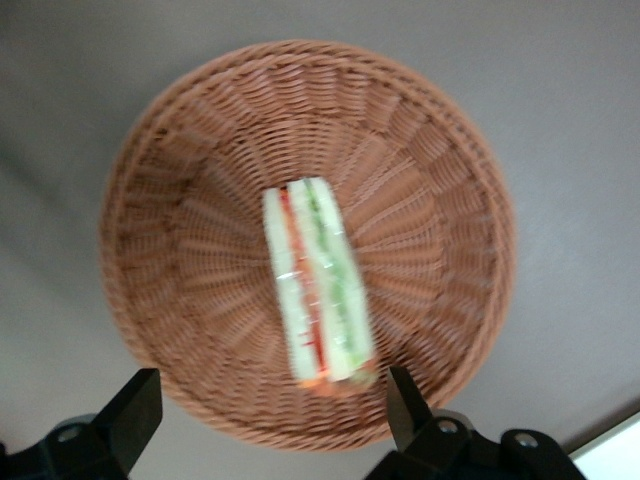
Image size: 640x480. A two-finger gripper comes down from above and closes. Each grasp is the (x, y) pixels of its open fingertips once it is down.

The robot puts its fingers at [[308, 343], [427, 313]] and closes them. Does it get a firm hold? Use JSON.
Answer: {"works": false, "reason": "finger_hits_object"}

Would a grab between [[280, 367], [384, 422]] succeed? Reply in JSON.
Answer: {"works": false, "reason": "slips"}

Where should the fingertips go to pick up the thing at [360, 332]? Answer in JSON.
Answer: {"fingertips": [[283, 373], [379, 282]]}

